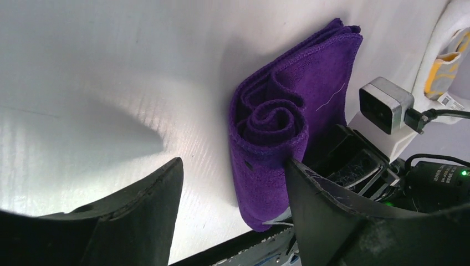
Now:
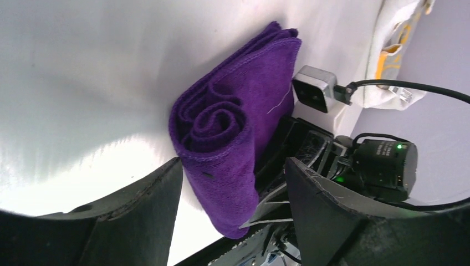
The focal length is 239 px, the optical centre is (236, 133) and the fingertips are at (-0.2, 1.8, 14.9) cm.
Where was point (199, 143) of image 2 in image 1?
[252, 133]
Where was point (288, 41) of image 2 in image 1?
[349, 36]
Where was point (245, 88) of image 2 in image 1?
[302, 81]
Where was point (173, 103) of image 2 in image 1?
[237, 86]
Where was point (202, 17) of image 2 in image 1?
[275, 9]
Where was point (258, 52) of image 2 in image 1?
[319, 46]
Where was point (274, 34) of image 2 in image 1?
[336, 30]
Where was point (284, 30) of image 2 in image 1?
[346, 26]
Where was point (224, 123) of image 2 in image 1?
[281, 122]
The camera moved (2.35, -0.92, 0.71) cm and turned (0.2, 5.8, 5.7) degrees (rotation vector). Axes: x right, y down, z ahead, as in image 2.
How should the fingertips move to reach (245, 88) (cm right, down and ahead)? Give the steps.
Match in image 1: (302, 81)
Lens distortion: small
Without the rotation = (302, 81) rotated by (-0.2, -5.8, -5.7) degrees = (271, 78)
Parallax in x = 271 - 245 = 26 px
Pixels from centre = 271 - 236 = 35 px
Depth = (focal length * move right - pixels from centre * move ahead) / parallax = (239 * 2.35 - 35 * 0.71) / 26 = (561.65 - 24.85) / 26 = 536.8 / 26 = 20.6 cm
Right of the camera = (x - centre x) * depth / focal length = (245 - 236) * 20.6 / 239 = 0.8 cm
Down from the camera = (y - centre y) * depth / focal length = (88 - 133) * 20.6 / 239 = -3.9 cm
Offset = (right, down, depth) - fingertips = (0.8, -3.9, 20.6) - (-0.2, 1.8, 14.9) = (1.0, -5.7, 5.7) cm
Between the fingers? no
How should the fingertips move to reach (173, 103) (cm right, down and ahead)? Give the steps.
Match in image 1: (237, 86)
Lens distortion: small
Without the rotation = (237, 86) rotated by (-0.2, -5.8, -5.7) degrees = (208, 88)
Parallax in x = 208 - 173 = 35 px
Pixels from centre = 208 - 236 = -28 px
Depth = (focal length * move right - pixels from centre * move ahead) / parallax = (239 * 2.35 - (-28) * 0.71) / 35 = (561.65 - (-19.88)) / 35 = 581.53 / 35 = 16.6 cm
Right of the camera = (x - centre x) * depth / focal length = (173 - 236) * 16.6 / 239 = -4.4 cm
Down from the camera = (y - centre y) * depth / focal length = (103 - 133) * 16.6 / 239 = -2.1 cm
Offset = (right, down, depth) - fingertips = (-4.4, -2.1, 16.6) - (-0.2, 1.8, 14.9) = (-4.2, -3.9, 1.7) cm
Between the fingers? no
